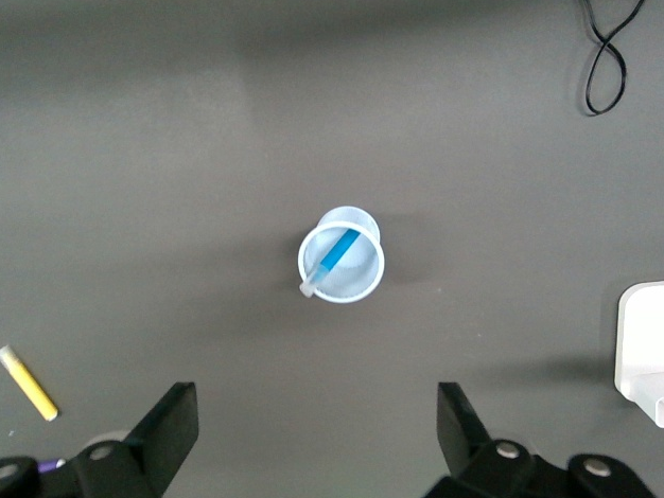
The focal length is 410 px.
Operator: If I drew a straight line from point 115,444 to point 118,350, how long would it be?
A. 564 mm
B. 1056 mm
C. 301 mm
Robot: A.
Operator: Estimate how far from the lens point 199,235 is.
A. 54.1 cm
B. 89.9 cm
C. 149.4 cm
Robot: A.
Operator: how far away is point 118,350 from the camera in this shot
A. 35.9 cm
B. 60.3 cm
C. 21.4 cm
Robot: B.
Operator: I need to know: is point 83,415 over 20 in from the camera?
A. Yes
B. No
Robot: A.
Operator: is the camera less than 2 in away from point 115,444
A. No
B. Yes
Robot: A.
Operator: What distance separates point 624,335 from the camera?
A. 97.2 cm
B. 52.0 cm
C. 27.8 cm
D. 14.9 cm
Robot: B.
